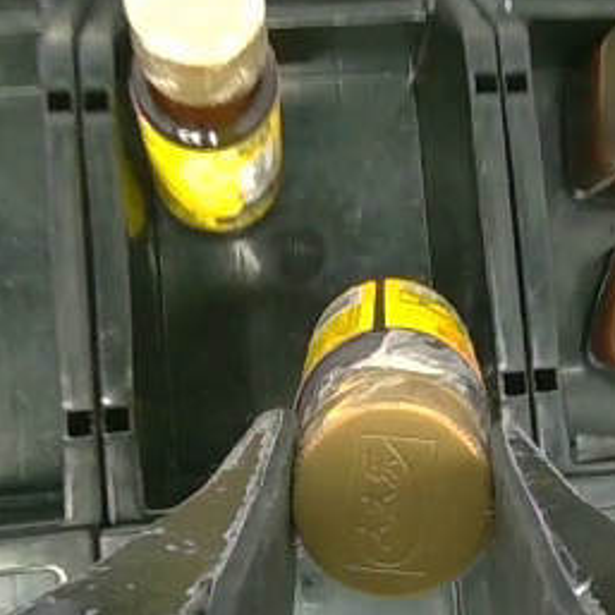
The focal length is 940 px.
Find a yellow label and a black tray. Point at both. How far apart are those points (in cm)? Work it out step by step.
Yellow label: pixel (216, 192), depth ≈ 27.6 cm
Black tray: pixel (396, 187), depth ≈ 34.9 cm
Offset in the image plane ≈ 5.3 cm
Depth offset = 34.9 - 27.6 = 7.3 cm
Total distance = sqrt(offset in the image plane^2 + depth offset^2) = sqrt(5.3^2 + 7.3^2) = 9.0 cm
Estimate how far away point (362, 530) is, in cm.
12.5
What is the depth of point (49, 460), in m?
0.321
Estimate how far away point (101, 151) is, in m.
0.258
